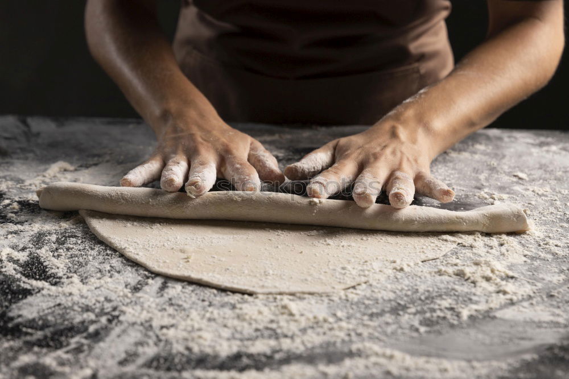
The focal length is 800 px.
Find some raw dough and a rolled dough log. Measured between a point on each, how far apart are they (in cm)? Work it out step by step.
Raw dough: pixel (267, 241), depth ~ 84.7 cm
Rolled dough log: pixel (276, 209), depth ~ 87.1 cm
Difference across the image ~ 3.4 cm
Depth difference = 87.1 - 84.7 = 2.4 cm
Total distance = sqrt(difference across the image**2 + depth difference**2) = sqrt(3.4**2 + 2.4**2) = 4.2 cm
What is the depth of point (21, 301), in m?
0.74
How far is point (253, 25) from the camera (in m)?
1.16
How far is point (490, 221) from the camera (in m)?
0.86
